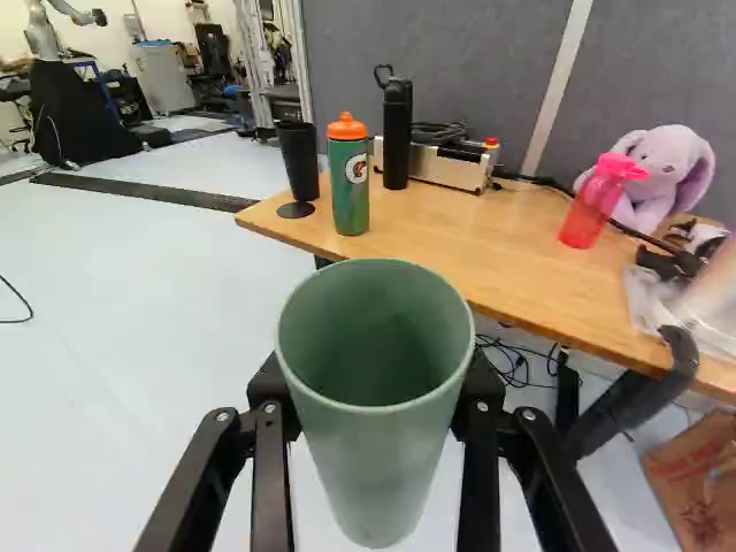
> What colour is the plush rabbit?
Light purple
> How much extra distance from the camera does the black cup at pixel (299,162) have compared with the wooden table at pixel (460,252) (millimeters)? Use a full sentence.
Behind the wooden table at pixel (460,252), at a greater camera distance, sits the black cup at pixel (299,162), by 83 millimetres.
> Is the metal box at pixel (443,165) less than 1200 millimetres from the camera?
yes
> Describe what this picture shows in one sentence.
A gripper holds a cup in front of a wooden table with bottles, a plush toy and other items on it, in a room with a pale floor.
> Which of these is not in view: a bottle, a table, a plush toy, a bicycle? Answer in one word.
Bicycle
